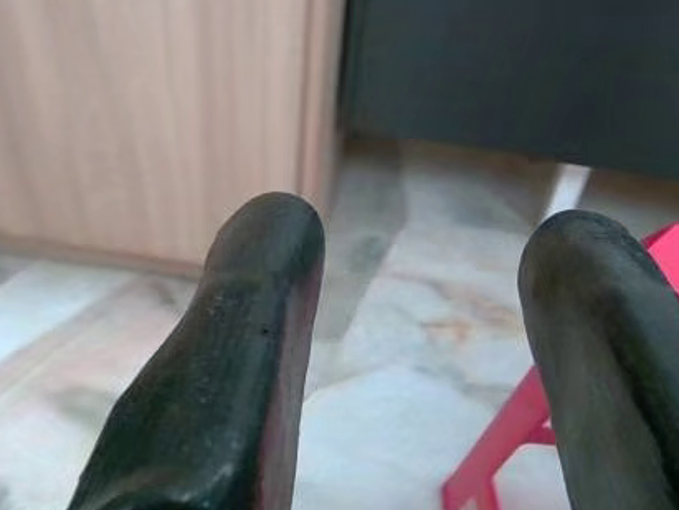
Input: the depth at the surface at (x=93, y=195)?
(a) 9 in (b) 13 in (c) 21 in (d) 32 in
Output: d
Input: how far away is the surface at (x=511, y=423) from the camera in this shot
(a) 24 in (b) 39 in
Output: a
Input: Tell me how far into the scene the surface at (x=410, y=22) sits, measured from the camera.
(a) 16 in (b) 4 in (c) 31 in (d) 8 in
Output: c
Input: I need the depth offset of the surface at (x=111, y=225) relative to the surface at (x=661, y=370), please.
(a) 31 in (b) 65 in
Output: a
